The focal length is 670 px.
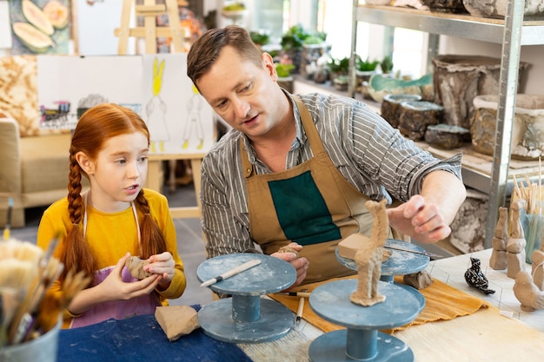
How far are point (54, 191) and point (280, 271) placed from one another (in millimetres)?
3509

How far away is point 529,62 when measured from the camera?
2744mm

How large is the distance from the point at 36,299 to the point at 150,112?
2657mm

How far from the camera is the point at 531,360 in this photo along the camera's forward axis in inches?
53.2

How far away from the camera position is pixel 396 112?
9.70 ft

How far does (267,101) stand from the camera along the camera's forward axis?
1.80 m

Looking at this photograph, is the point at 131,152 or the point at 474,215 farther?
the point at 474,215

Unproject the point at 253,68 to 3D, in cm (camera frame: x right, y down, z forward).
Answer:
(-5, -30, 179)

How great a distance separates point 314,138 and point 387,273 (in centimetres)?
60

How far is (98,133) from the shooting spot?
1.76 meters

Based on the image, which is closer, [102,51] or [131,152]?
[131,152]

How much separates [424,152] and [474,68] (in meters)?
0.99

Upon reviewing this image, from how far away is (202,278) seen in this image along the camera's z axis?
137 centimetres

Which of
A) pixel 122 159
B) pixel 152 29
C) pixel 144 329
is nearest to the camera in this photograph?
pixel 144 329

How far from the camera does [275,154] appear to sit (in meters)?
1.97

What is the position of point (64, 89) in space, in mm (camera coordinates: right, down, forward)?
(-1126, -496, 3629)

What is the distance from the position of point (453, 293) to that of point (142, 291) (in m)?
0.76

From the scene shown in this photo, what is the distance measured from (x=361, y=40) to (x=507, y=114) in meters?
2.52

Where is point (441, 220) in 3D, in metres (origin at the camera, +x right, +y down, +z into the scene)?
(0.35, 0.08, 1.39)

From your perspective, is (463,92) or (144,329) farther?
(463,92)

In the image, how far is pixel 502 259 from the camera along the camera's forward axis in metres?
1.83

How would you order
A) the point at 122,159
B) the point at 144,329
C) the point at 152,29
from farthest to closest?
the point at 152,29 > the point at 122,159 > the point at 144,329

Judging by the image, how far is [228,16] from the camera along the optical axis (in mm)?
6215
